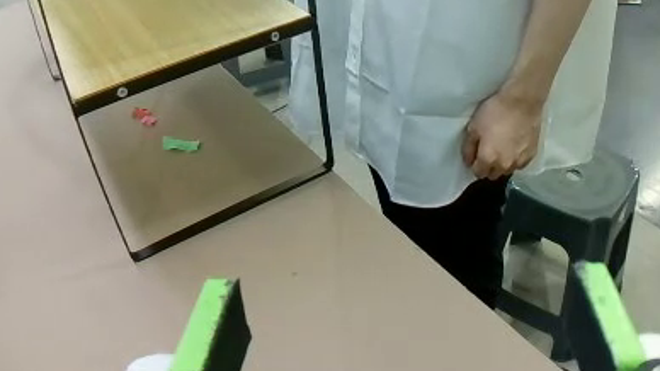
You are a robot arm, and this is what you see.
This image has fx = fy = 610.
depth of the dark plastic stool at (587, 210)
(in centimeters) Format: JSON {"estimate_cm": 113.9}
